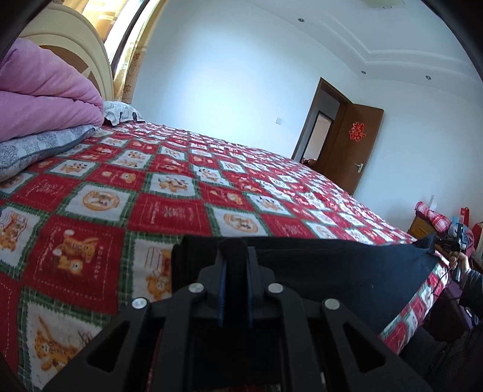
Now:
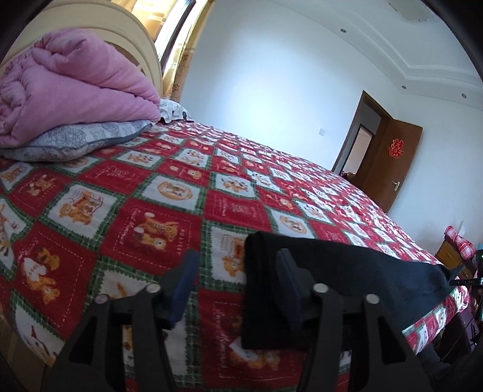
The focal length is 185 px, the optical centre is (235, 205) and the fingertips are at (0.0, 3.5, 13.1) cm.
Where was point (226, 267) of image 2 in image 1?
[151, 289]
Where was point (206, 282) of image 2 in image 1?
[125, 310]
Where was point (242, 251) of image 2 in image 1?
[170, 266]
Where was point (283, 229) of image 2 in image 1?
[226, 230]
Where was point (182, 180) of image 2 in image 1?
[112, 187]
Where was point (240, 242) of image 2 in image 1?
[168, 255]
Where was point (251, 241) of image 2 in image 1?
[175, 251]
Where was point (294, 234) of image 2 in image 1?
[240, 235]
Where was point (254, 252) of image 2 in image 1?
[177, 265]
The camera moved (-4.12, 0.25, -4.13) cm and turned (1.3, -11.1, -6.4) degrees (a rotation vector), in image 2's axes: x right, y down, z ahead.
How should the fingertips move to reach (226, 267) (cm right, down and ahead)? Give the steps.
Match in image 1: (151, 289)
Lens distortion: too large to triangulate
Depth by eye ≈ 17.8 cm
Right of the camera ≈ -0.9 cm
Down from the camera ≈ 6.2 cm
From the fingertips = (right, down, depth) - fingertips = (-0.9, 6.2, 17.8) - (0.0, 3.5, 13.1) = (-0.9, 2.7, 4.7) cm
Between the fingers? no
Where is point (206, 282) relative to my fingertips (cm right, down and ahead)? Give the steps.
Match in image 1: (125, 310)
Lens distortion: too large to triangulate
Depth by eye ≈ 15.6 cm
Right of the camera ≈ -2.7 cm
Down from the camera ≈ 6.9 cm
From the fingertips = (right, down, depth) - fingertips = (-2.7, 6.9, 15.6) - (0.0, 3.5, 13.1) = (-2.7, 3.4, 2.5) cm
Between the fingers? no
